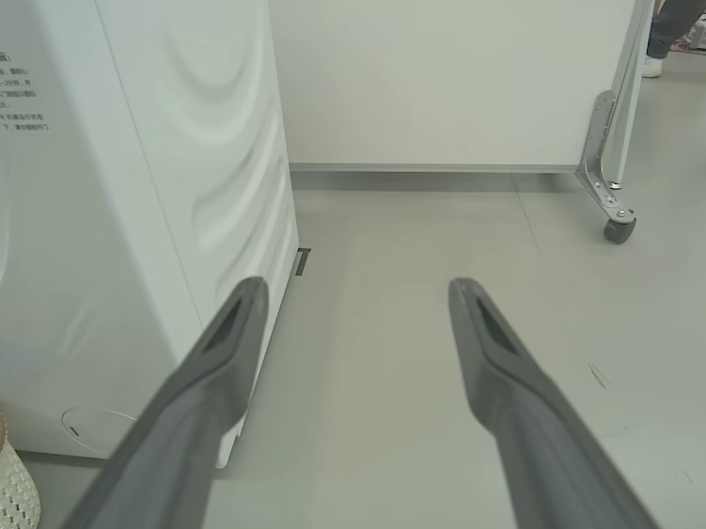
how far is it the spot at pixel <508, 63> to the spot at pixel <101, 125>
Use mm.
832mm
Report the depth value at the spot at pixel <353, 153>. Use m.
1.050m
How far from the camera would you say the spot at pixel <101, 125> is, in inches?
11.4in
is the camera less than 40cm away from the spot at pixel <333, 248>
No
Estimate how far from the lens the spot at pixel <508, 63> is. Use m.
0.919m
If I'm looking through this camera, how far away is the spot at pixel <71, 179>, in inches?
11.9in
